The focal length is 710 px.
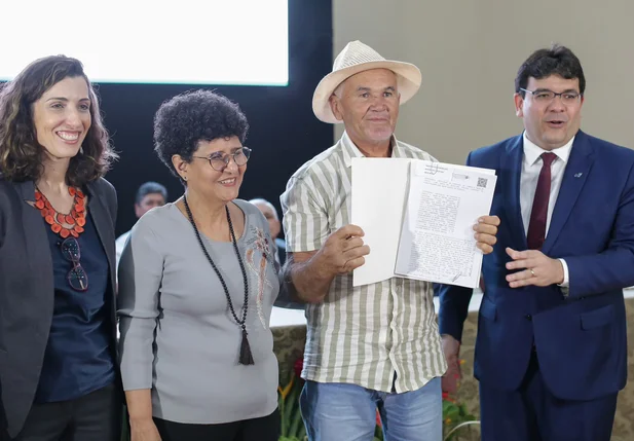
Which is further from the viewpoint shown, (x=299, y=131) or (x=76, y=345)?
(x=299, y=131)

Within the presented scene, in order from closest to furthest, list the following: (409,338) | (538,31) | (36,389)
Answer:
1. (36,389)
2. (409,338)
3. (538,31)

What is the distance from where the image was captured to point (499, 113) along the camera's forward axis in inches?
226

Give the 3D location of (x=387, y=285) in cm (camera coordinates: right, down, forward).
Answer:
(21, 19, 205)

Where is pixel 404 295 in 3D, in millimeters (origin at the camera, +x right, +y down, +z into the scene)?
(255, 219, 2070)

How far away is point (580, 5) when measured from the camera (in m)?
5.16

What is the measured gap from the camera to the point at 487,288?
2307mm

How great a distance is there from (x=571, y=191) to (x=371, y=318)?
72 cm

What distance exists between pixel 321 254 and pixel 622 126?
393 centimetres

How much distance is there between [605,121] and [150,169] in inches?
138

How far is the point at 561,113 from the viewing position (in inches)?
86.6

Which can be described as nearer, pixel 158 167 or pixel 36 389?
pixel 36 389

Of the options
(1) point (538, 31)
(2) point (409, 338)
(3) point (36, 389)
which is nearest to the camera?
(3) point (36, 389)

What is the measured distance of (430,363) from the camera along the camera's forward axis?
2.08 metres

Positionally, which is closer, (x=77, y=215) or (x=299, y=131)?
(x=77, y=215)

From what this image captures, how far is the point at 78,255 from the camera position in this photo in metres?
1.82

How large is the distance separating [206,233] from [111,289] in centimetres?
29

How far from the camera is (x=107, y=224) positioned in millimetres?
1933

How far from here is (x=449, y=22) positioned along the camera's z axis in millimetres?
5789

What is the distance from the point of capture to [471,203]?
77.4 inches

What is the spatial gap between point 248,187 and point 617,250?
13.6 feet

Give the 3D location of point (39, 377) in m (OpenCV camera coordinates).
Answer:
(-0.68, 0.38, 1.73)

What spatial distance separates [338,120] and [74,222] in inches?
34.4
